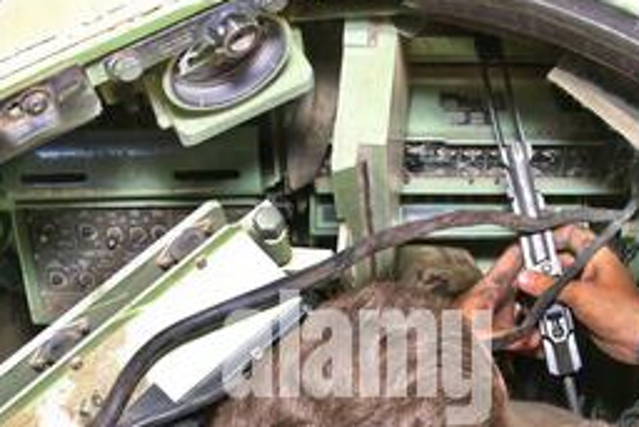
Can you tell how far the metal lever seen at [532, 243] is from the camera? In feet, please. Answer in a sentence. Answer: From the viewpoint of this photo, the metal lever seen at [532, 243] is 5.4 feet away.
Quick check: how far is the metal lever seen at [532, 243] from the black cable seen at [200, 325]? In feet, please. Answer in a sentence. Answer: A string stretched from the metal lever seen at [532, 243] to the black cable seen at [200, 325] would measure 0.9 feet.
